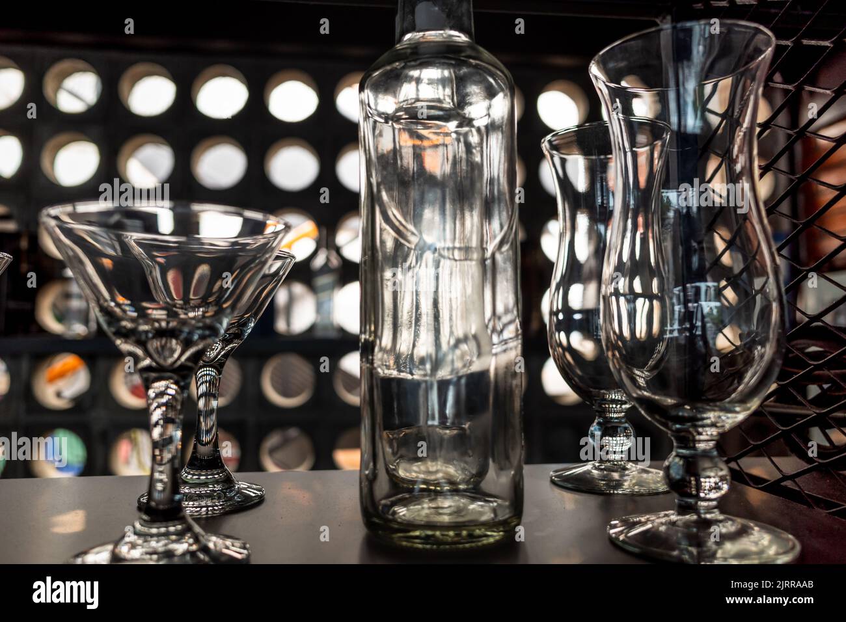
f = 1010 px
How much jaw opening does the stemmed glass located at (691, 273) require?
=> I'd put it at 0.074 m.
Length of the martini glass located at (165, 334)?
=> Around 0.145 m long.
gripper aperture needed for the bottle body located at (440, 296)?
=> Something like 0.070 m.
Guess the length of the bottle base located at (442, 521).
=> I'd say 0.066 m.
Between the stemmed glass located at (691, 273) and the bottle body located at (440, 296), how far is it?
=> The distance is about 0.111 m.
how far away is the martini glass located at (165, 334) from the bottle base located at (442, 521)
=> They're about 0.139 m apart.
I'd like to know the distance between the glass rim located at (112, 205) and the hurricane glass foot located at (703, 539).
=> 0.274 m or so.
